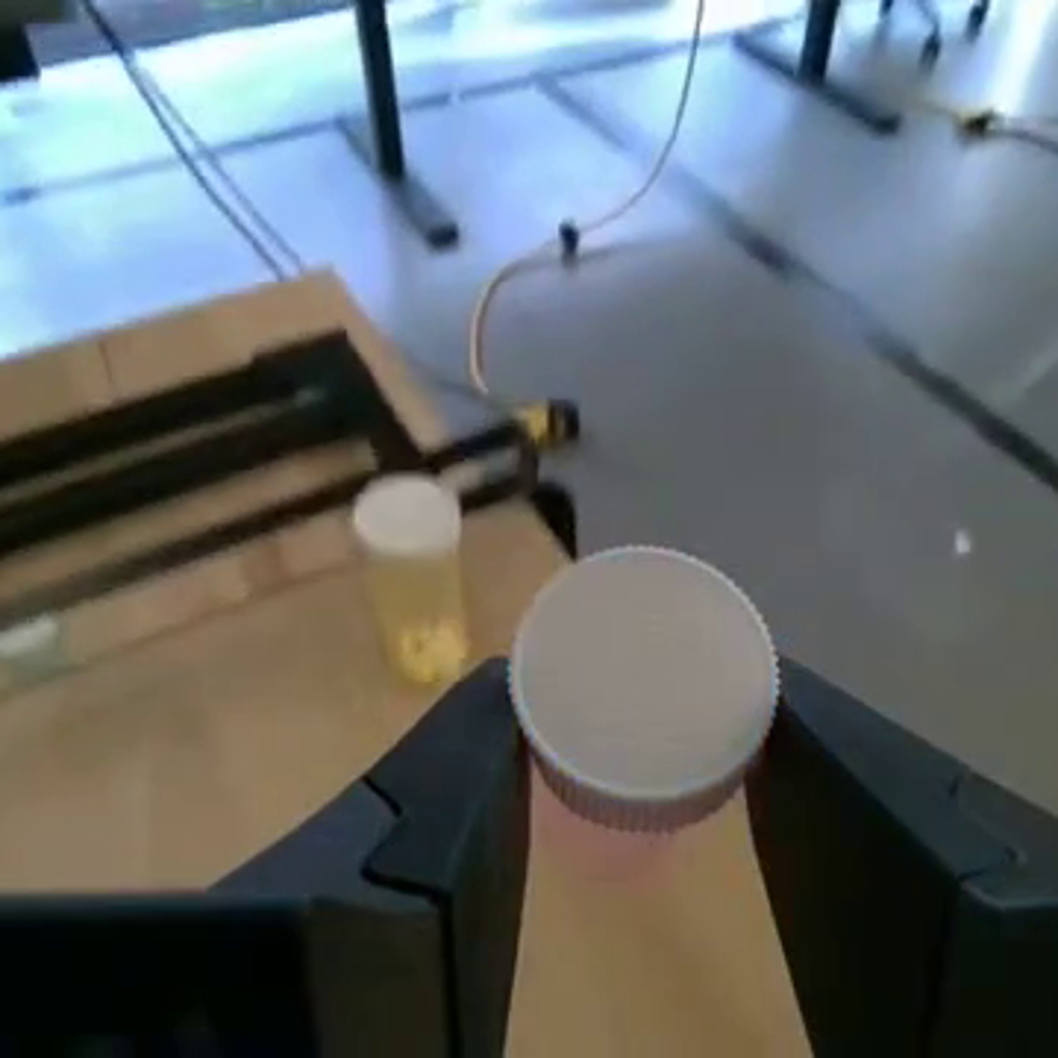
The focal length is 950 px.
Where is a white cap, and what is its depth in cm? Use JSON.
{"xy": [642, 659], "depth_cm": 9.3}
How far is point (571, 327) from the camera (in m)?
2.052
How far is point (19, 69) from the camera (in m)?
0.696
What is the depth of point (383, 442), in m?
0.546
